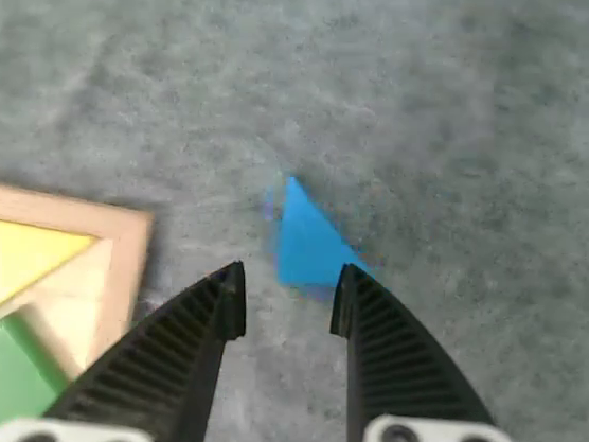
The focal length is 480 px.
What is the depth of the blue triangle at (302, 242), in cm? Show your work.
True size ≈ 2.2 cm
Edges: (277, 264), (328, 221)
Size in pixels = √((328 − 277)² + (264 − 221)²) = 67 px
Distance = focal length × true size / size in pixels = 480 × 2.2 / 67 = 15.8 cm
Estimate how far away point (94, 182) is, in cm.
15.7
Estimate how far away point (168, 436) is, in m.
0.075
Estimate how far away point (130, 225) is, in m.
0.152
